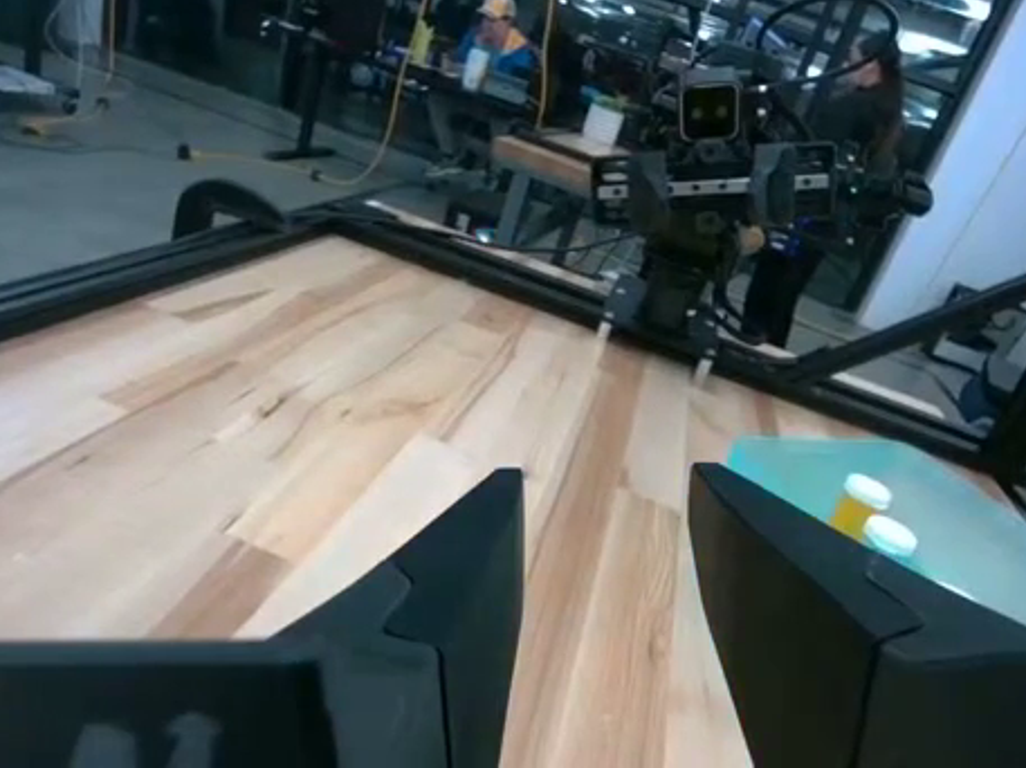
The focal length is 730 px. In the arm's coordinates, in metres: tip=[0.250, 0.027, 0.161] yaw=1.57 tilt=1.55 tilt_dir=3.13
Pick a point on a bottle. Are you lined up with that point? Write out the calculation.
Bottle: at (867, 497)
Where the gripper would land if lowered vertically: below the picture
Offset right in the picture ≈ 0.234 m
Offset up in the picture ≈ 0.284 m
Picture right, in the arm's axes = (cos(yaw), sin(yaw)) = (cos(1.57), sin(1.57)) = (0.001, 1.000)
Picture up, in the arm's axes = (-sin(yaw), cos(yaw)) = (-1.000, 0.001)
Move = offset right · picture right + offset up · picture up = 0.234 · (0.001, 1.000) + 0.284 · (-1.000, 0.001) = (-0.284, 0.234) m
New position = tip + move = (0.250, 0.027) + (-0.284, 0.234) = (-0.034, 0.261) m
Distance to move = √((-0.284)² + 0.234²) = 0.368 m
Lined up (within 0.02 m)? 0.368 ≥ 0.02, so no
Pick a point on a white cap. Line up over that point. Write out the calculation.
White cap: at (896, 533)
Where the gripper would land if lowered vertically: below the picture
Offset right in the picture ≈ 0.233 m
Offset up in the picture ≈ 0.244 m
Picture right, in the arm's axes = (cos(yaw), sin(yaw)) = (cos(1.57), sin(1.57)) = (0.001, 1.000)
Picture up, in the arm's axes = (-sin(yaw), cos(yaw)) = (-1.000, 0.001)
Move = offset right · picture right + offset up · picture up = 0.233 · (0.001, 1.000) + 0.244 · (-1.000, 0.001) = (-0.244, 0.233) m
New position = tip + move = (0.250, 0.027) + (-0.244, 0.233) = (0.006, 0.260) m
Distance to move = √((-0.244)² + 0.233²) = 0.337 m
Lined up to begin with (within 0.02 m)? 0.337 ≥ 0.02, so no
